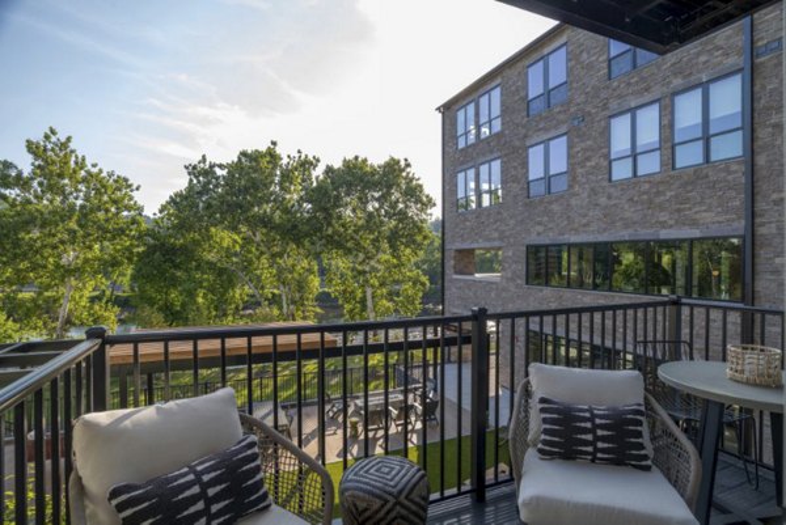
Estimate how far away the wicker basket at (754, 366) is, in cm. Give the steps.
Edges: (726, 366), (782, 366)
Real size ≈ 27.3 cm
Apparent size = 782 − 726 = 56 px
Focal length ≈ 420 px
Depth = focal length × real size ÷ apparent size = 420 × 27.3 ÷ 56 = 204.8 cm
